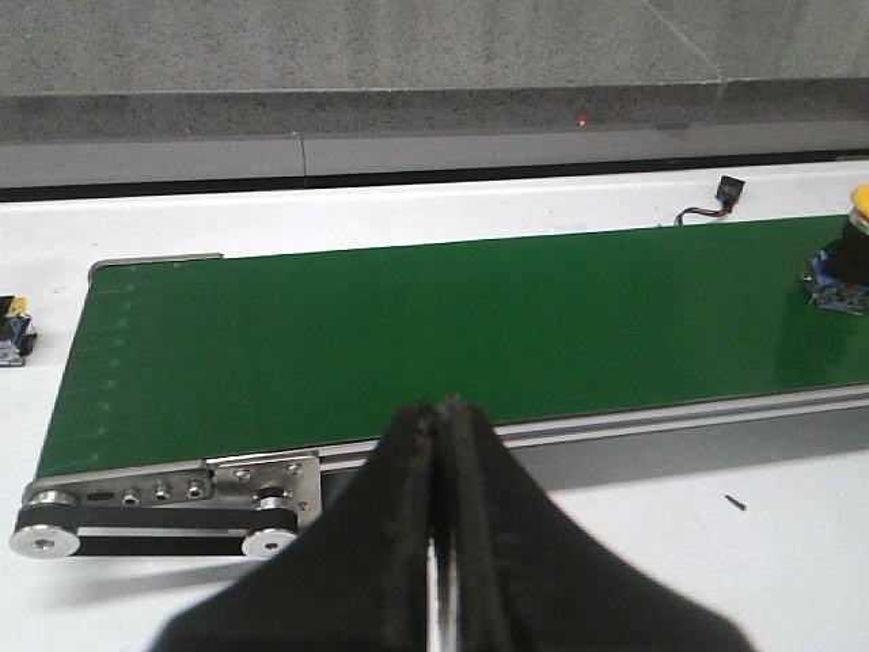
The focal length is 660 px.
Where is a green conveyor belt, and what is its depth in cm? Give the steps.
Location: (204, 359)
Endpoints: (65, 373), (802, 291)
Size in pixels = √((802 − 65)² + (373 − 291)²) = 742 px
Physical size ≈ 43.1 cm
Depth = focal length × physical size ÷ size in pixels = 660 × 43.1 ÷ 742 = 38.3 cm
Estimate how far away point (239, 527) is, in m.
0.312
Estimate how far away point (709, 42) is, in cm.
65.2
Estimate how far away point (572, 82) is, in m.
0.574
